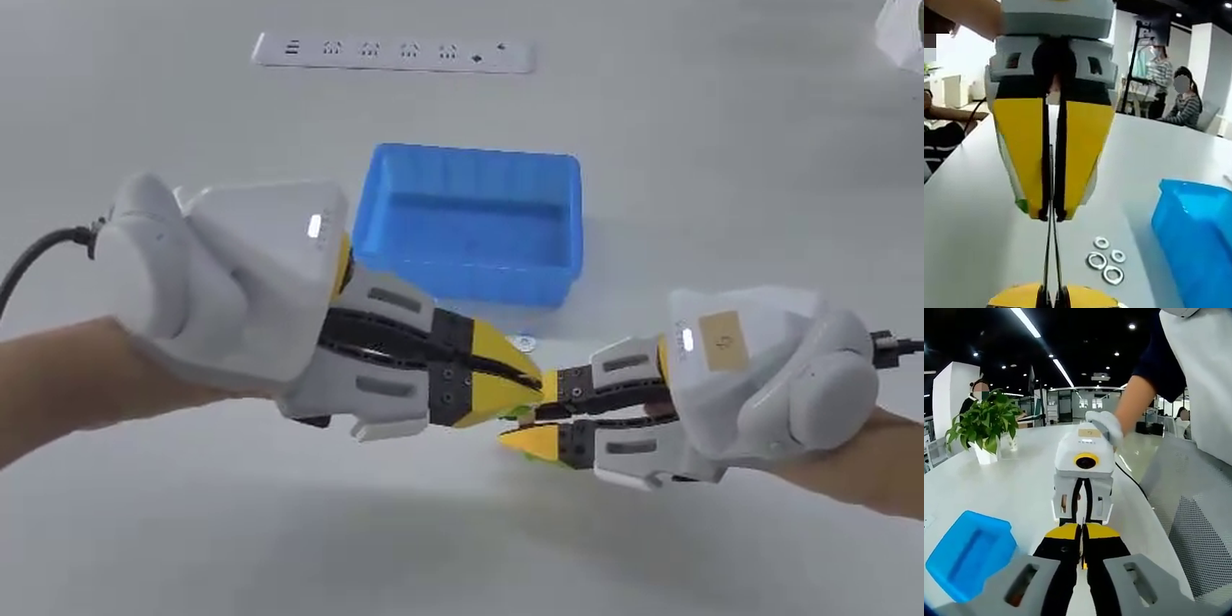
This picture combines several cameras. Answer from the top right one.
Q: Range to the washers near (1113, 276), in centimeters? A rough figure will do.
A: 16 cm from the camera.
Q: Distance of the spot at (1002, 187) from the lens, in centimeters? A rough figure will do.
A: The depth is 25 cm.
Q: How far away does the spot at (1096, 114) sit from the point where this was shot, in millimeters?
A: The spot at (1096, 114) sits about 88 mm away.
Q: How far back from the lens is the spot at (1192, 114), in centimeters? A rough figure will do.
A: I'd say 197 cm.
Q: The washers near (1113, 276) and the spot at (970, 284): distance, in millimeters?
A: The distance is about 114 mm.
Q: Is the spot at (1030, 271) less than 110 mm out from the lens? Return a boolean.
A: false
